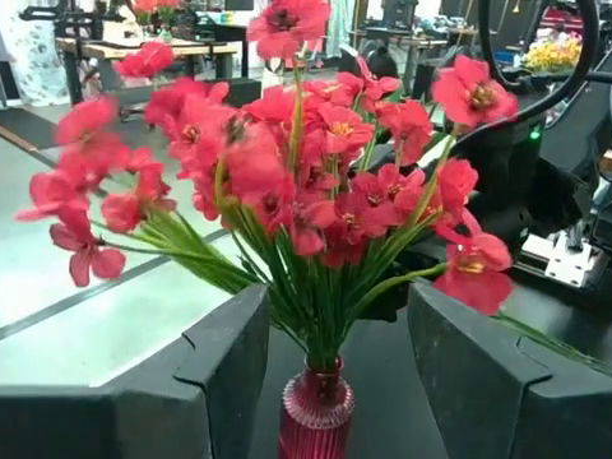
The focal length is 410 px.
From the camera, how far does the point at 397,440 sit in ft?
1.302

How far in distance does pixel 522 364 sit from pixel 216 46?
12.491ft

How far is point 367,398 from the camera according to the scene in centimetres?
44.1

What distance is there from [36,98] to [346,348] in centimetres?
526.5

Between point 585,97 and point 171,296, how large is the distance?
182.6 centimetres

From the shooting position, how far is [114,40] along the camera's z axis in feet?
10.792

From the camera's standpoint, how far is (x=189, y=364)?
6.4cm

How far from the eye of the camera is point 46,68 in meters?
4.431

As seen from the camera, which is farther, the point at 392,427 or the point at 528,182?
the point at 392,427

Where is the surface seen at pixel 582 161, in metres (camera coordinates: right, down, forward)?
(0.222, -0.055, 0.330)

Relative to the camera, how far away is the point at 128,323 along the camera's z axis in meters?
1.729

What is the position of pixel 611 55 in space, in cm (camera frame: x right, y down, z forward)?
(27.0, -15.4, 36.3)

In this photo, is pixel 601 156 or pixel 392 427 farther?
pixel 392 427

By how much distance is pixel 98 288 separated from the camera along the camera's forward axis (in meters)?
1.912

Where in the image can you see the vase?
[314, 415]

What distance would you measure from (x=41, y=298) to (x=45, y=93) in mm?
3680

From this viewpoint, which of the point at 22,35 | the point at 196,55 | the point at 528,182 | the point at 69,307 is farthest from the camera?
the point at 22,35

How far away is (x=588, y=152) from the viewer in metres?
0.333
